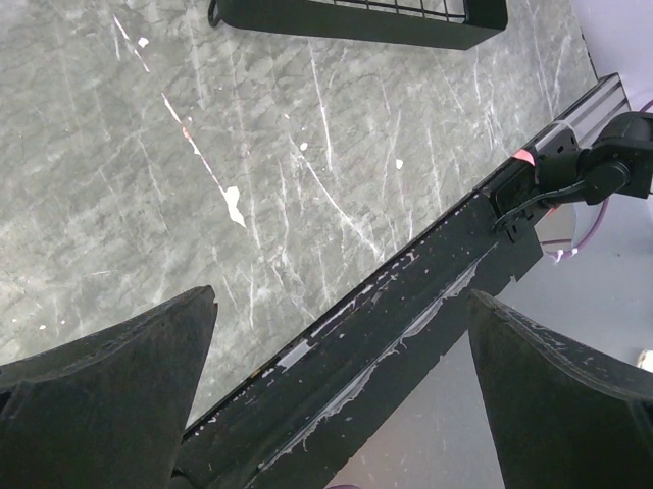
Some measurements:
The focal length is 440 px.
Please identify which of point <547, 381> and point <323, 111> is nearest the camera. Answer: Point <547, 381>
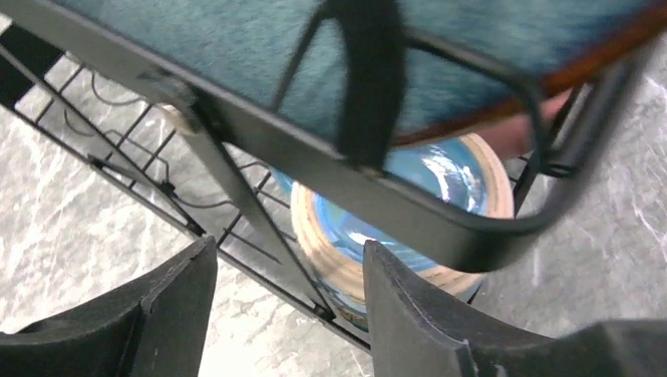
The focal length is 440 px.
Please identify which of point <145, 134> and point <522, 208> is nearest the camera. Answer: Point <522, 208>
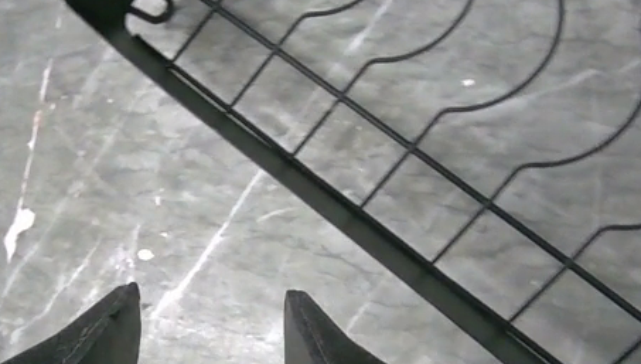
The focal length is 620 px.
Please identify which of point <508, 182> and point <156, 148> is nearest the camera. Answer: Point <508, 182>
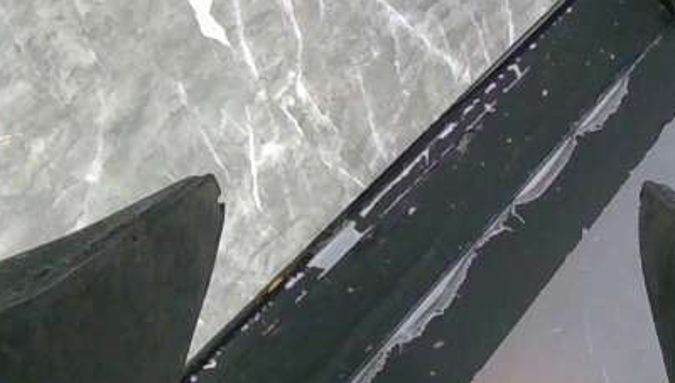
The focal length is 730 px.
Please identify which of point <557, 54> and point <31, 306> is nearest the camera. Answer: Point <31, 306>
